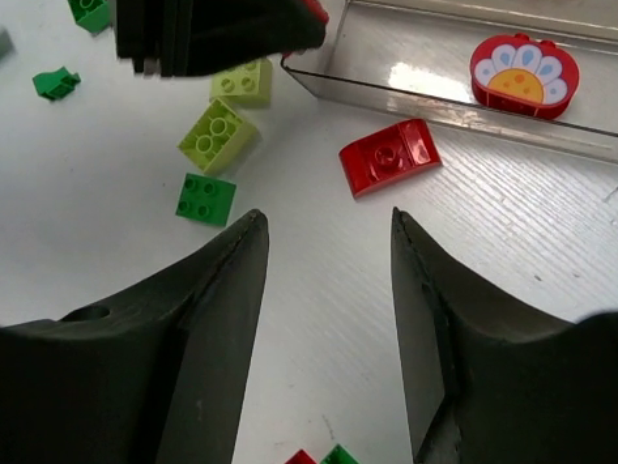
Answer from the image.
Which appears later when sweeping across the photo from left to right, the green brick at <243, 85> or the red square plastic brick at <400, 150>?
the red square plastic brick

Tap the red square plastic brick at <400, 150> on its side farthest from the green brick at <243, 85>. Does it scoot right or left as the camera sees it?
left

